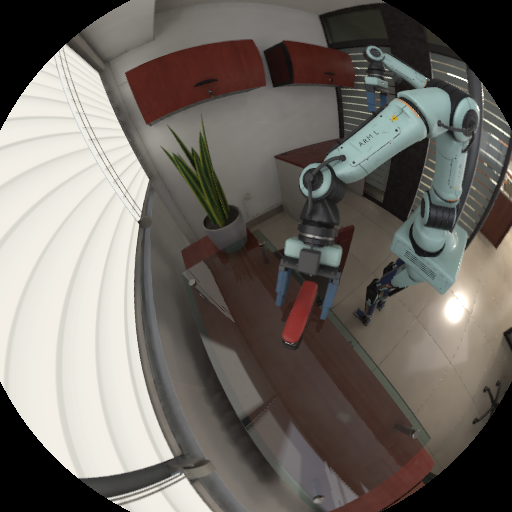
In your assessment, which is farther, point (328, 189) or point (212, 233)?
point (212, 233)

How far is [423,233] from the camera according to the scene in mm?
344

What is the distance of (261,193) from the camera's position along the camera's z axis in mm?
1791

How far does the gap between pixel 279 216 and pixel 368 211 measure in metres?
1.148

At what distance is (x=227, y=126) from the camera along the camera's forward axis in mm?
1164

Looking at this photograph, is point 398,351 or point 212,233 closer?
point 212,233

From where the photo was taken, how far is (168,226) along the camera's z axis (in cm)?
115.6

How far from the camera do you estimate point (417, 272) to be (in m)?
0.429

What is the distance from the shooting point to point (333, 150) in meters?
0.213

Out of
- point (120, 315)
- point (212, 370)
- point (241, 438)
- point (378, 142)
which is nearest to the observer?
point (378, 142)

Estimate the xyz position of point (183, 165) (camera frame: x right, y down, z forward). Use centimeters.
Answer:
(-19.7, -24.5, 39.3)

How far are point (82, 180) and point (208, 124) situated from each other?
1199 mm

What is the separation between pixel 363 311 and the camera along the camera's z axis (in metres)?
1.103

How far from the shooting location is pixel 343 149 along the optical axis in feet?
0.634

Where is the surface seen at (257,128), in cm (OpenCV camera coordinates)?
(1.4, -117.9, 128.4)

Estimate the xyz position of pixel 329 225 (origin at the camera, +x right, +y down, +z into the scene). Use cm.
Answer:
(11.5, -4.8, 24.9)

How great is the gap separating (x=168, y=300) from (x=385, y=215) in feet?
7.610

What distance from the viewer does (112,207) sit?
414 millimetres

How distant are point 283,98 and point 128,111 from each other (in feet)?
4.483

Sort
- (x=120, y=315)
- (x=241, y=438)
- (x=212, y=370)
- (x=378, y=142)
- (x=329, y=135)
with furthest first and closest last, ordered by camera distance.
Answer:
(x=329, y=135) > (x=212, y=370) > (x=241, y=438) > (x=120, y=315) > (x=378, y=142)

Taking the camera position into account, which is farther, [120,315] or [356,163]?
[120,315]

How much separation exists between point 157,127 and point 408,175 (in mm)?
2392

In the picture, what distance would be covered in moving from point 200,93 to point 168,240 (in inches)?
38.37
